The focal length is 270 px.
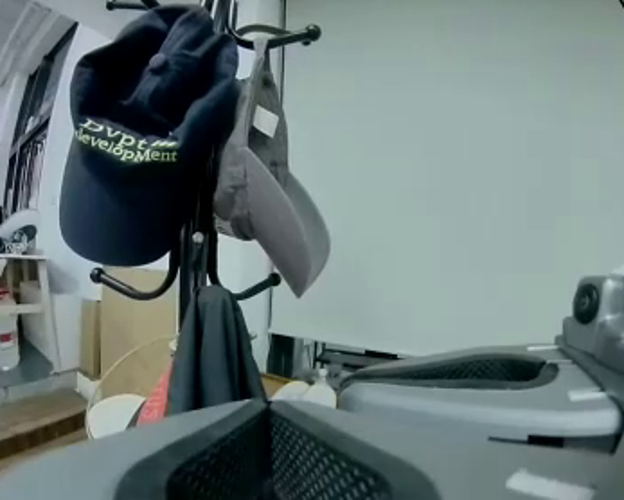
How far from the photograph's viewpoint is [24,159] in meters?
2.821

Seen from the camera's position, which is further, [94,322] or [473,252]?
[94,322]

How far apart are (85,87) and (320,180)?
995 millimetres

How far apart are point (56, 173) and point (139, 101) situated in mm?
2378

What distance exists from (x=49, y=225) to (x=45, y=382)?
1.239 meters

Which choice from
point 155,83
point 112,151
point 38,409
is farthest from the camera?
point 38,409

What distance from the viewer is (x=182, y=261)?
0.270 metres

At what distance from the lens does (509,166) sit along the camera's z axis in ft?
2.933

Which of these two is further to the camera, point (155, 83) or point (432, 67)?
point (432, 67)

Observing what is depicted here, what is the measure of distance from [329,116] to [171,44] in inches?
40.76

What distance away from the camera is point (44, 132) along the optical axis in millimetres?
2606

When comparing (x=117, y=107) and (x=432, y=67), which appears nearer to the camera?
(x=117, y=107)

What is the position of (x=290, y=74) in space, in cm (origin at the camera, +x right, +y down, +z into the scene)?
(-8.1, -85.0, 119.7)

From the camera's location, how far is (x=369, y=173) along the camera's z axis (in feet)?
3.466

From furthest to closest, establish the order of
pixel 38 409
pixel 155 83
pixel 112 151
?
pixel 38 409 → pixel 155 83 → pixel 112 151

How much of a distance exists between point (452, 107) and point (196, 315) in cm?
118.7

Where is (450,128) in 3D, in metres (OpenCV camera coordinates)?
(0.536, -0.462, 0.969)

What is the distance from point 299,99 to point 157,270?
1.040 meters

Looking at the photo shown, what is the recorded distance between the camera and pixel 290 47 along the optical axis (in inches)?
47.52

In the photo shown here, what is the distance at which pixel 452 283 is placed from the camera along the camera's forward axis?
929 millimetres

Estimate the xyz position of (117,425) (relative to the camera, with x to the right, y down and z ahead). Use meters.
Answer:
(-0.676, 0.631, 0.699)

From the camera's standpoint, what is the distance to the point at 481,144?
36.63 inches

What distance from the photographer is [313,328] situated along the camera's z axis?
107.2 centimetres
